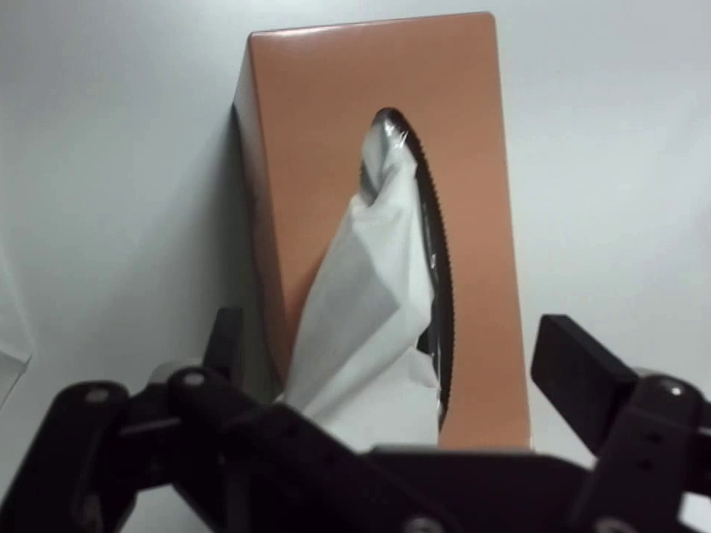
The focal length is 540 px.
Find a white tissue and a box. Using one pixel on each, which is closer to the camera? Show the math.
White tissue: pixel (361, 386), depth ≈ 21.7 cm
Box: pixel (328, 72), depth ≈ 24.0 cm
Compare the depths: 21.7 < 24.0
Closer to the camera: white tissue
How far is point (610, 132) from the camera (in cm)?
39.8
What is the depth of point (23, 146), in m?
0.334
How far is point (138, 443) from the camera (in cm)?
11.1
